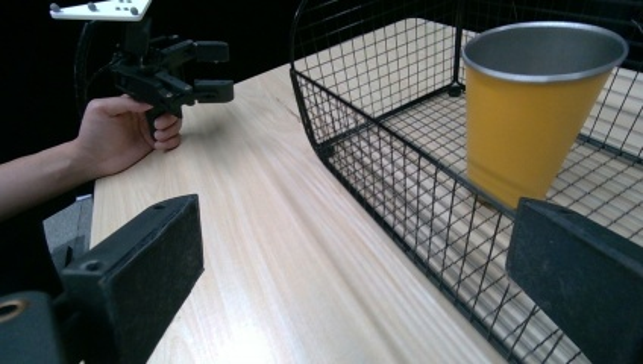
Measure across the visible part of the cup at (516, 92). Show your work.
True size ≈ 8.1 cm
Edges: (465, 63), (580, 130)
Size in pixels = sqrt((580 - 465)^2 + (130 - 63)^2) = 133 px
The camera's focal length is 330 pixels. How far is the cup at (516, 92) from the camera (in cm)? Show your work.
Depth = focal length * true size / size in pixels = 330 * 8.1 / 133 = 20.1 cm
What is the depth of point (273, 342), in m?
0.219
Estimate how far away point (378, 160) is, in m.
0.337
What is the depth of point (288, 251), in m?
0.273
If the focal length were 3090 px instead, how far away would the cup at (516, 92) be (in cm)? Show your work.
Depth = focal length * true size / size in pixels = 3090 * 8.1 / 133 = 188.2 cm
